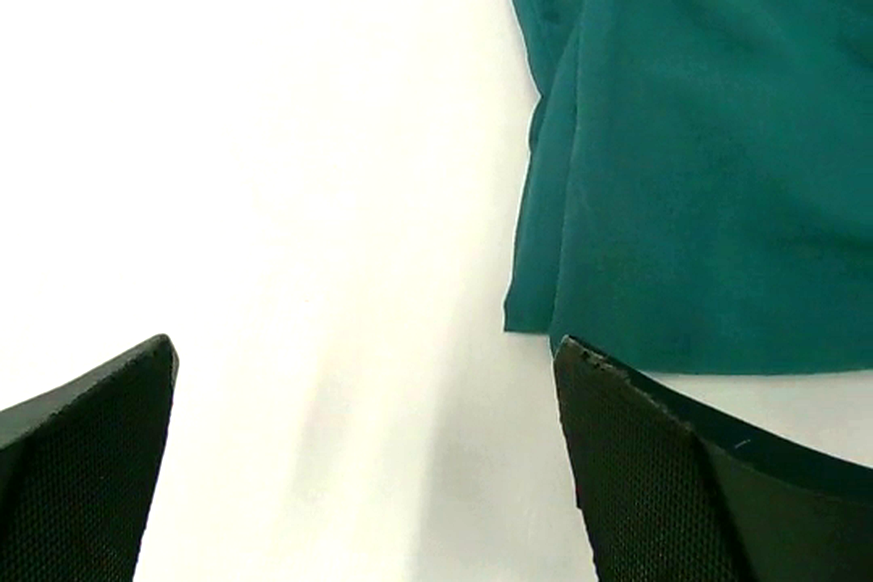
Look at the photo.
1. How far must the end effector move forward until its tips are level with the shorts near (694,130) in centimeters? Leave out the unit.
12.3
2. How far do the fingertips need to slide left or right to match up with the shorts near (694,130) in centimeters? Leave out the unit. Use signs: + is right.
12.4
